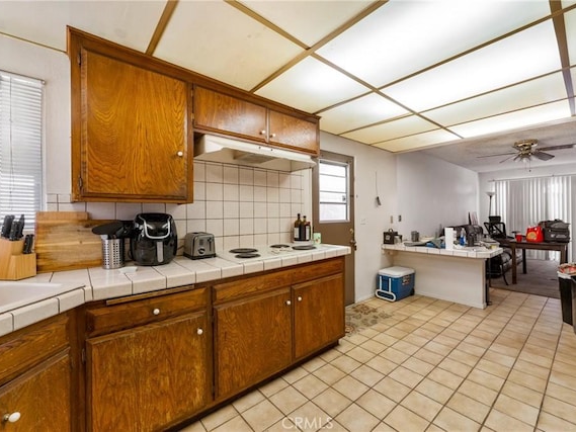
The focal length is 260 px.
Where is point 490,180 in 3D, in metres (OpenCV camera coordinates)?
(5.52, -0.97, 6.79)

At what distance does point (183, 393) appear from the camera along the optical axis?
4.79 ft

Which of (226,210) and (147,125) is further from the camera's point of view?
(226,210)

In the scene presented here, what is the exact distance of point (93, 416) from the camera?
1220 millimetres

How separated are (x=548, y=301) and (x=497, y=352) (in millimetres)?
2040

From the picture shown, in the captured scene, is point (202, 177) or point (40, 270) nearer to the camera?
point (40, 270)

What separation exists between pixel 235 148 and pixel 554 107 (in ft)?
9.89

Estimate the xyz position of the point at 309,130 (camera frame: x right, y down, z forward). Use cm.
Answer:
(21, -85, 251)

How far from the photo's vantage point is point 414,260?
12.6 ft

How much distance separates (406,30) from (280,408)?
2.36 meters

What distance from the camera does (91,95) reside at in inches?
57.4

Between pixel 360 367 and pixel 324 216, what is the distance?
5.46 feet

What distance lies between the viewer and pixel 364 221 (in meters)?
3.59

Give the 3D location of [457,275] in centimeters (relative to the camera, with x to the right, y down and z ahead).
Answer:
(231, 81, 341)

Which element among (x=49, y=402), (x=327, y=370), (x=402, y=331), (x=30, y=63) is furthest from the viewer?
(x=402, y=331)

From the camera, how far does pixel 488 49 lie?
1.52 metres

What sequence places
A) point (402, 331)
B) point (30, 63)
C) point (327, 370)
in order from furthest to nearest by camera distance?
point (402, 331) → point (327, 370) → point (30, 63)

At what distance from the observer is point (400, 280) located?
3548 millimetres

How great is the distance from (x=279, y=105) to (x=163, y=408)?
226cm

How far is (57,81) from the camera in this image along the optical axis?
1.62 meters

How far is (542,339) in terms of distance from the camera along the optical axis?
2.39m

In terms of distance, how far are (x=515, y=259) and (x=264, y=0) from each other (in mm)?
5288

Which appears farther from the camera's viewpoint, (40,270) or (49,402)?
(40,270)
